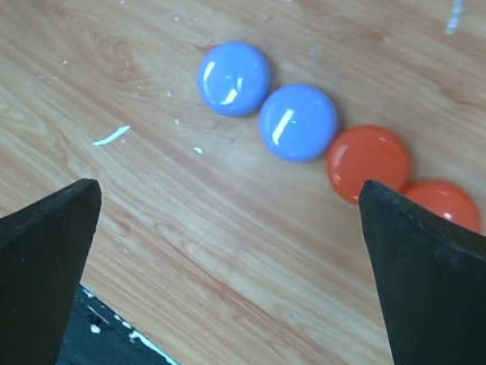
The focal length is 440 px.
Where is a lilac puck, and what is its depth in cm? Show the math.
Pixel: (234, 72)
Opposite edges: (233, 42), (233, 115)
Size in the image = 115 − 42 = 73 px
Actual size ≈ 4.8 cm
Depth = focal length × actual size ÷ size in the image = 440 × 4.8 ÷ 73 = 28.9 cm
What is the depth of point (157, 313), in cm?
31.4
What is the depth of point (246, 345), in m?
0.294
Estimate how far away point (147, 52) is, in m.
0.324
